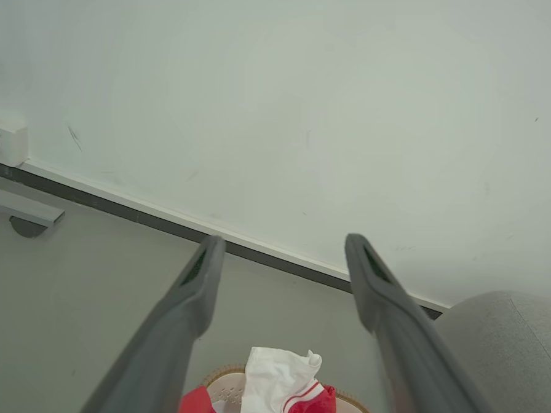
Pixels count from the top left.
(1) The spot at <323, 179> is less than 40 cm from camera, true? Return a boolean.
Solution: False
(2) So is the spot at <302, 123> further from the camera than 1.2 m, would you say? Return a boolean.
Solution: False
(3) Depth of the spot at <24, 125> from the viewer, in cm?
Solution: 65.9
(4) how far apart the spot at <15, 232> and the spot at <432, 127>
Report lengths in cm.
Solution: 90.8
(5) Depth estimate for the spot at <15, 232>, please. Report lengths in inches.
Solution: 24.7
